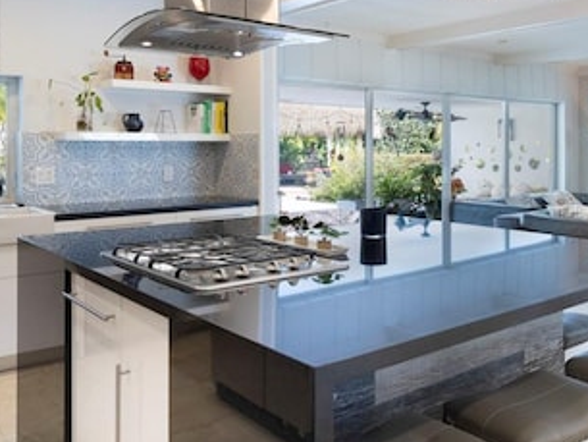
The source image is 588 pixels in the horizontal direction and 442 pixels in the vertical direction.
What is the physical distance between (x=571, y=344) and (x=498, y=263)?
27.6 inches

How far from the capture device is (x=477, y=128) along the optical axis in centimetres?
804

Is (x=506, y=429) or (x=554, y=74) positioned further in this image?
(x=554, y=74)

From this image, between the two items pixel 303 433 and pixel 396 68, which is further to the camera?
pixel 396 68

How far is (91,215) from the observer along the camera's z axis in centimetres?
421

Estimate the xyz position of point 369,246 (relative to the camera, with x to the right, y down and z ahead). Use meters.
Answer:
(0.28, 0.09, 2.37)

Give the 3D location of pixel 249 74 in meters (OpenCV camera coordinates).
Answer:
(-0.33, -1.14, 5.00)

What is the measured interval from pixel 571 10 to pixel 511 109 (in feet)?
11.2

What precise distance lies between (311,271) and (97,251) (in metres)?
0.89

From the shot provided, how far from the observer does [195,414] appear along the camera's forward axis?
5.16 feet

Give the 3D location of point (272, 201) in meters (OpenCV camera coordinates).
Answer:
(-0.15, -0.16, 5.07)

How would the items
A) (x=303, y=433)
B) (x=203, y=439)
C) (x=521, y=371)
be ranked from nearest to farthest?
(x=303, y=433)
(x=203, y=439)
(x=521, y=371)

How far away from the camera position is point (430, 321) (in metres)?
1.37

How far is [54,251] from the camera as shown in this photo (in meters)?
2.39

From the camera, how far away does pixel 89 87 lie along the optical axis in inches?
187

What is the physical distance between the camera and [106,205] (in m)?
4.60

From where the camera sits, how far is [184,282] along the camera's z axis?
5.67 feet

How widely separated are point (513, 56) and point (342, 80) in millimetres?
2885

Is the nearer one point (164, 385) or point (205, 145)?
point (164, 385)

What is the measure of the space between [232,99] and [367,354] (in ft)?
14.0

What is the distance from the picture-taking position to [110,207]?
447 centimetres

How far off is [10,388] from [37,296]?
158 centimetres

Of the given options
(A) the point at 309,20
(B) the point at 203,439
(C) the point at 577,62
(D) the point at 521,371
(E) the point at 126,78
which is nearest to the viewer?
(B) the point at 203,439
